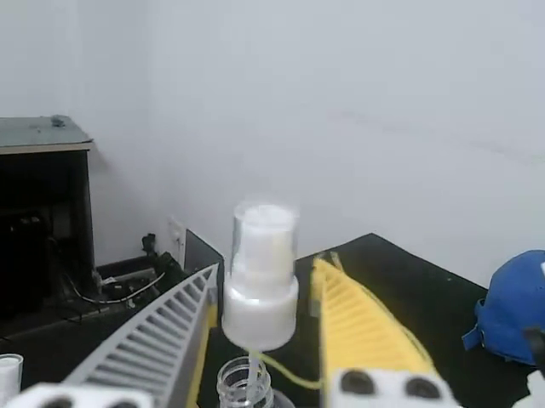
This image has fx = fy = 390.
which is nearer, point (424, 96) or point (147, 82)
In the depth comparison of point (424, 96) and point (147, 82), the closer one is point (424, 96).

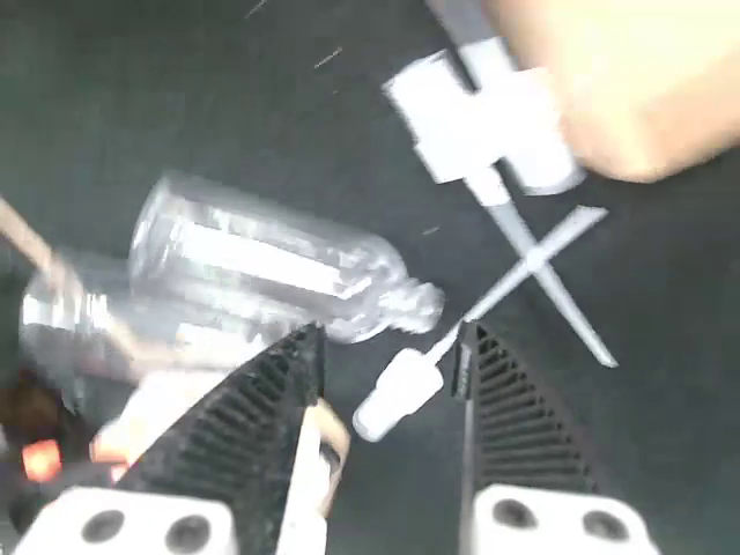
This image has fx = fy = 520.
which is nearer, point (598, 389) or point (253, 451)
In the depth comparison of point (598, 389) and point (253, 451), the closer one is point (253, 451).

